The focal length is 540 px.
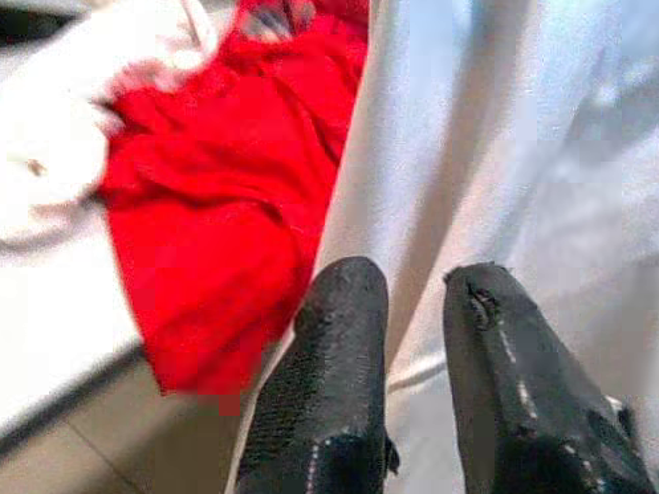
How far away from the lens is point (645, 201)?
0.17 m

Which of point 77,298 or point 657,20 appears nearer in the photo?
point 657,20

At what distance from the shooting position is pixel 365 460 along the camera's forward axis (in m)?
0.06

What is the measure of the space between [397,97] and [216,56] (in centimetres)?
49.0

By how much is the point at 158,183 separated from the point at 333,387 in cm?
35.8

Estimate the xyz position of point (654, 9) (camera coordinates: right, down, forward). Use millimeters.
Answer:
(87, -64, 137)

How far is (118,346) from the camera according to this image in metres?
0.29

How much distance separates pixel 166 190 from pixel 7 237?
10.5cm

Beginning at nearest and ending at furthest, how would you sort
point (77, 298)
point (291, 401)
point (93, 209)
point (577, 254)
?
point (291, 401), point (577, 254), point (77, 298), point (93, 209)

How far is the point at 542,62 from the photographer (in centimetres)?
12.2

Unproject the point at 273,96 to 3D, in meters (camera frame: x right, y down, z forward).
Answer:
(-0.045, -0.123, 0.440)

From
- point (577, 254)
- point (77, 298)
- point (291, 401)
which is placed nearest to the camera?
point (291, 401)

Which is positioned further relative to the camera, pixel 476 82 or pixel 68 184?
pixel 68 184

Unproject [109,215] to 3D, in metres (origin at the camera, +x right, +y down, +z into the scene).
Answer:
(-0.158, -0.023, 0.399)

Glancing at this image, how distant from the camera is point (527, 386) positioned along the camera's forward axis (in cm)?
6.2

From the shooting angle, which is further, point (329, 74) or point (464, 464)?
point (329, 74)

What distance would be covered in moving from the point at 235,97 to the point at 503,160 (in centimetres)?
36.0

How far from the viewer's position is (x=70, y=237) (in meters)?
0.38

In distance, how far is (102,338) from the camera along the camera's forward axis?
0.29 m

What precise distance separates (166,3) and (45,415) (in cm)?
47.2

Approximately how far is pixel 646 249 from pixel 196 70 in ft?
1.61

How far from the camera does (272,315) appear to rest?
34.7cm

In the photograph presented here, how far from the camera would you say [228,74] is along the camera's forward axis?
505 mm
